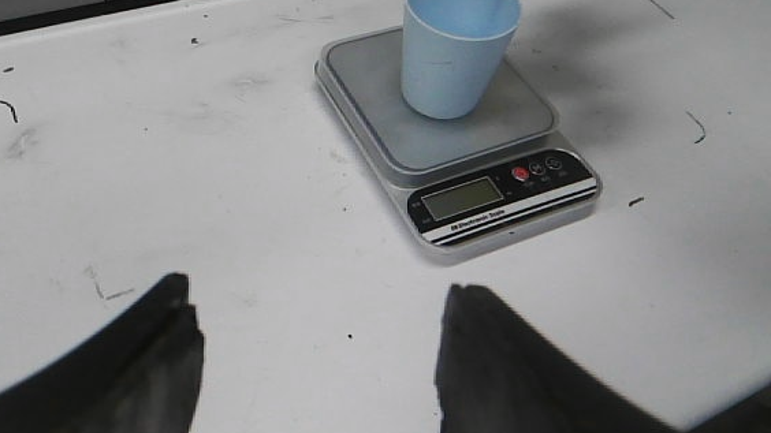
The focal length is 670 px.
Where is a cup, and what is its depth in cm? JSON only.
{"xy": [462, 14], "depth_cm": 46.5}
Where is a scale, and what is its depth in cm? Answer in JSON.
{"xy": [477, 182], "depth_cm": 46.3}
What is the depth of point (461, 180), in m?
0.46
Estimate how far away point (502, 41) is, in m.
0.42
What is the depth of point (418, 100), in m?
0.47
